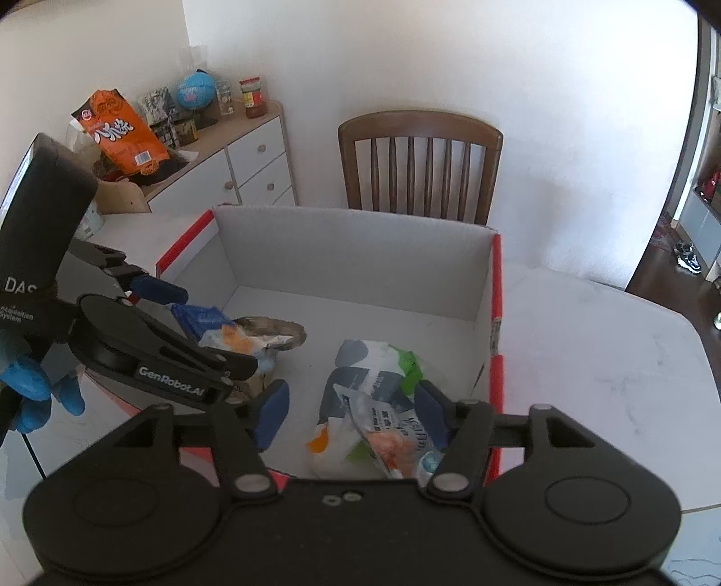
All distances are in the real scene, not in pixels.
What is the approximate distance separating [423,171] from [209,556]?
100.5 cm

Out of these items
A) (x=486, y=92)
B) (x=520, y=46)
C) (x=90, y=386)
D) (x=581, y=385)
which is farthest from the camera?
(x=486, y=92)

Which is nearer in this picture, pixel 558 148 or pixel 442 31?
pixel 442 31

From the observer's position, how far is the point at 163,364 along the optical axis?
0.128 m

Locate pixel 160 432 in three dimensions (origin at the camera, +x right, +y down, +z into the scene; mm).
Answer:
(-48, 31, 69)

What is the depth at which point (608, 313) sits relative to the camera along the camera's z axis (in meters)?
0.309

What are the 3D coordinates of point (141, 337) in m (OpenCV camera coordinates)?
(-0.096, 0.013, 0.131)

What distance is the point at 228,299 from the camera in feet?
1.198

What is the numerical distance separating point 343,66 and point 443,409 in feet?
3.277

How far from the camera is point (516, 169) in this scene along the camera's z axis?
84.0cm

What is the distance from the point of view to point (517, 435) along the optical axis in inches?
3.19

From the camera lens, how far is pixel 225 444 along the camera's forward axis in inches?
2.67

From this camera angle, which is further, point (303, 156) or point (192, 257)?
point (303, 156)

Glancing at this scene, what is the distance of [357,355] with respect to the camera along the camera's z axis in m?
0.254

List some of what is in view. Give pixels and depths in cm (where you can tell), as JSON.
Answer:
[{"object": "white sideboard", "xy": [235, 166], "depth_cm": 80.6}, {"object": "orange snack bag", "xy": [120, 133], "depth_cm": 48.8}, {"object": "clear snack packet", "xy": [392, 440]}]

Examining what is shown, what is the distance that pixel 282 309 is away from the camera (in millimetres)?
352

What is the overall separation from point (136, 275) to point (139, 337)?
0.106 m

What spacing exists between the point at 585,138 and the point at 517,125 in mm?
209
